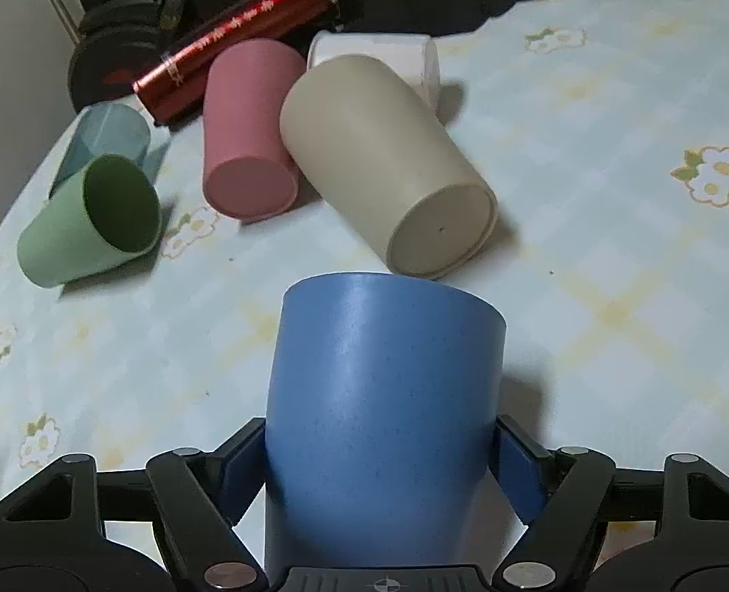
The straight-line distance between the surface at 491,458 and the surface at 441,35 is 33.0 cm.
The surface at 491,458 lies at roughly 12.6 cm from the camera.
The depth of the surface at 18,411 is 28.0 cm.
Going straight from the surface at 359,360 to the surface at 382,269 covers 12.4 cm.
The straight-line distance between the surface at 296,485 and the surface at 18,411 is 28.0 cm.
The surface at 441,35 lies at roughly 34.8 cm from the camera.
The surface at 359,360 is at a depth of 11.2 cm.
